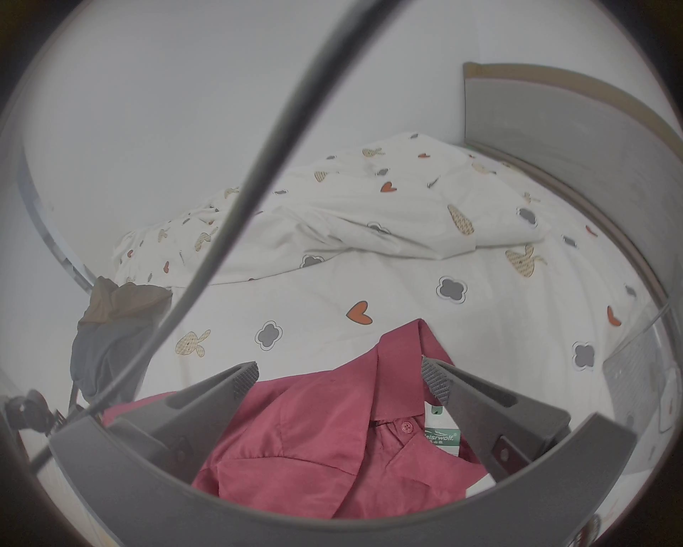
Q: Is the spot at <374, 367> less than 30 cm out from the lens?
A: yes
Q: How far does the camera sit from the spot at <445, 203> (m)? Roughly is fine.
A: 0.27 m
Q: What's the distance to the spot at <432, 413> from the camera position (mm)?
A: 151 mm
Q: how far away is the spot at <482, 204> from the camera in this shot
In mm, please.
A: 264 mm
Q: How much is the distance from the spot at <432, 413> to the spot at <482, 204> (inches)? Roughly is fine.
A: 13 in
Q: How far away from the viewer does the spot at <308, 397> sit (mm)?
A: 157 mm
